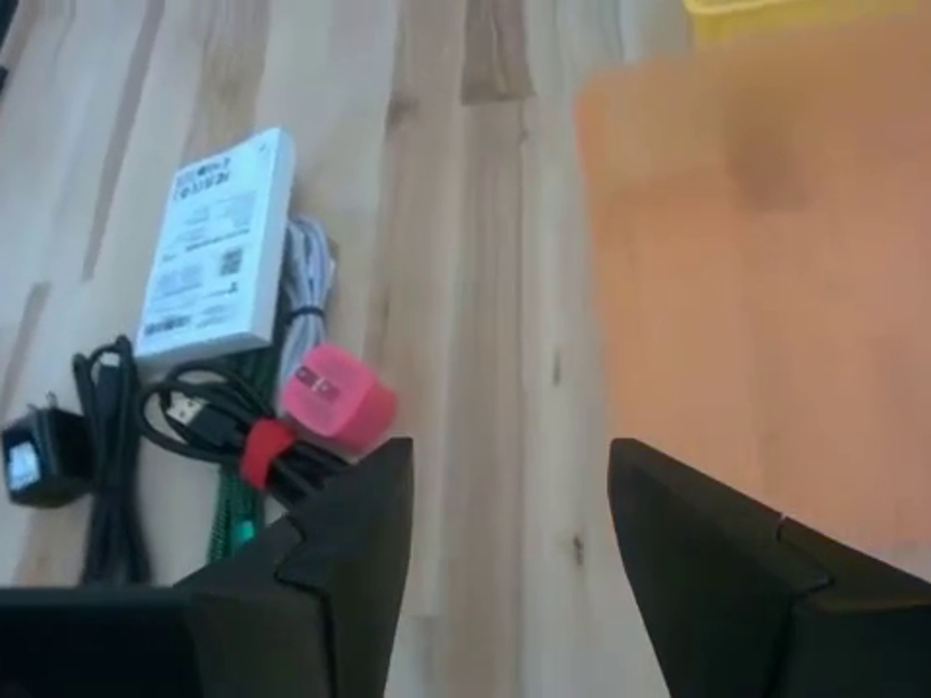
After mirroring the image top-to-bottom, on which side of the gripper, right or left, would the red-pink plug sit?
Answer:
left
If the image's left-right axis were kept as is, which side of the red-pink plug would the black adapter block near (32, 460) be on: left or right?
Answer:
left
